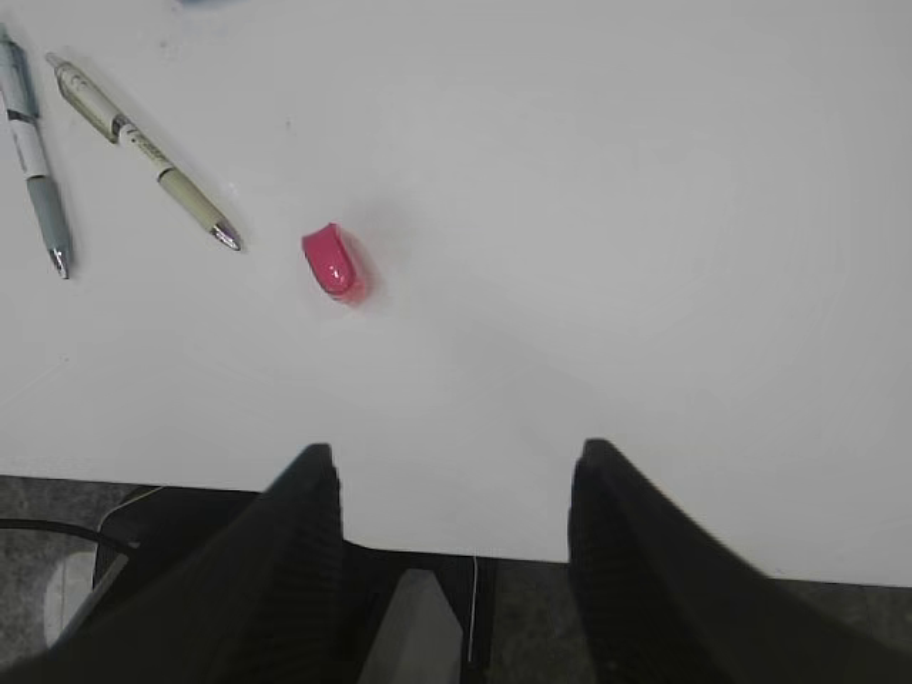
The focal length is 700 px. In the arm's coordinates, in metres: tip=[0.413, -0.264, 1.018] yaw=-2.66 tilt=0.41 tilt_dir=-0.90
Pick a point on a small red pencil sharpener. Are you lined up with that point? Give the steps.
Small red pencil sharpener: at (331, 252)
Where the gripper would land: (479, 354)
Gap right in the image ~ -0.070 m
Gap up in the image ~ 0.050 m
Image right, in the arm's axes = (cos(yaw), sin(yaw)) = (cos(-2.66), sin(-2.66)) = (-0.886, -0.463)
Image up, in the arm's axes = (-sin(yaw), cos(yaw)) = (0.463, -0.886)
Move = gap right * image right + gap up * image up = -0.070 * (-0.886, -0.463) + 0.050 * (0.463, -0.886) = (0.085, -0.012) m
Target = tip + move = (0.413, -0.264) + (0.085, -0.012) = (0.498, -0.276) m
Length of the move = sqrt(0.085**2 + (-0.012)**2) = 0.086 m
Lined up (within 0.02 m)? 0.086 >= 0.02, so no
